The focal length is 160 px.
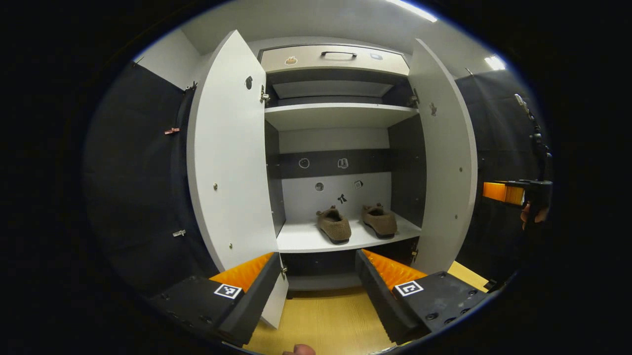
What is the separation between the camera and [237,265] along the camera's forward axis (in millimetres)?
184

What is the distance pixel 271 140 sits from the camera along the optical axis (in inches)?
20.15

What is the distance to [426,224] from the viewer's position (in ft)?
1.220

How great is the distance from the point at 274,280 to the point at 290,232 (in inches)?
17.27

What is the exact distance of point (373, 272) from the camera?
94 millimetres

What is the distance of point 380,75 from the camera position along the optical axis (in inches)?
15.51

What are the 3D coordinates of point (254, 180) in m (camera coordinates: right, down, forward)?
(-0.127, 0.003, 0.310)

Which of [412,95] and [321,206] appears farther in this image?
[321,206]

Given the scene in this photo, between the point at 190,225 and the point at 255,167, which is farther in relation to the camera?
the point at 190,225

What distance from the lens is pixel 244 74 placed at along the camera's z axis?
0.233m

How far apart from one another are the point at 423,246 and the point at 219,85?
2.155ft

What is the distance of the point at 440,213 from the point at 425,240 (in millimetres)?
123

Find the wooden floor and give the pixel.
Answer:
(321, 325)

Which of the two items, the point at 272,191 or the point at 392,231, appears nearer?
the point at 392,231

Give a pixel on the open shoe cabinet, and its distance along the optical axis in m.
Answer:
[340,111], 0.426 m

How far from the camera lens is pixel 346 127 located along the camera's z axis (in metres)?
0.642

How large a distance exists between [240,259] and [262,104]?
0.409 m

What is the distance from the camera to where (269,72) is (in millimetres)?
366

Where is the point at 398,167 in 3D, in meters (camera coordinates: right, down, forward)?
(0.342, -0.051, 0.584)
